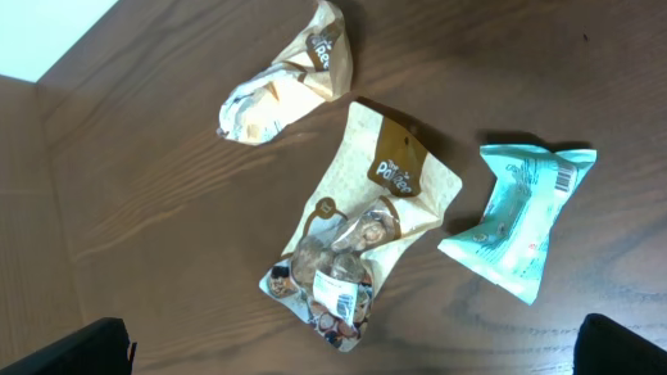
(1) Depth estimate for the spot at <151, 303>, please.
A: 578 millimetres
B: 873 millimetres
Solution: A: 578 millimetres
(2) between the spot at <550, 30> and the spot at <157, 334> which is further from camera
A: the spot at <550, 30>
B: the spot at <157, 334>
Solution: B: the spot at <157, 334>
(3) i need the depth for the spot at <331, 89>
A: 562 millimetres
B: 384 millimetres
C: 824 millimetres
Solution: B: 384 millimetres
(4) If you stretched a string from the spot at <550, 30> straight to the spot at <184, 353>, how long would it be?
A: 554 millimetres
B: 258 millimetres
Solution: A: 554 millimetres
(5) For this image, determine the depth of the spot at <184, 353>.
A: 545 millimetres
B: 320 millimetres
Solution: A: 545 millimetres
